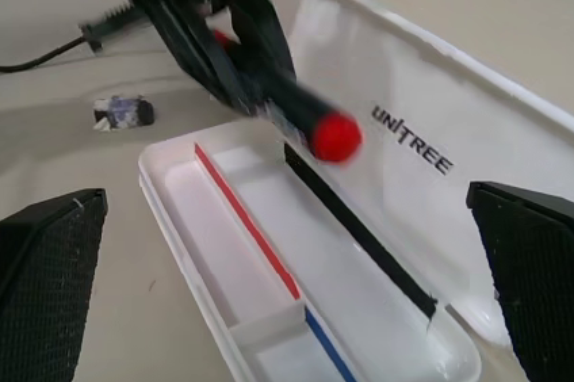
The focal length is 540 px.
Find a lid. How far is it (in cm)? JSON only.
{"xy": [447, 123], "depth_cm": 22.9}
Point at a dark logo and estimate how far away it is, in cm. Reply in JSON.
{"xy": [395, 125], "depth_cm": 25.4}
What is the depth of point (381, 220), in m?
0.260
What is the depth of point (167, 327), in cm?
23.6
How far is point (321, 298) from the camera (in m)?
0.242
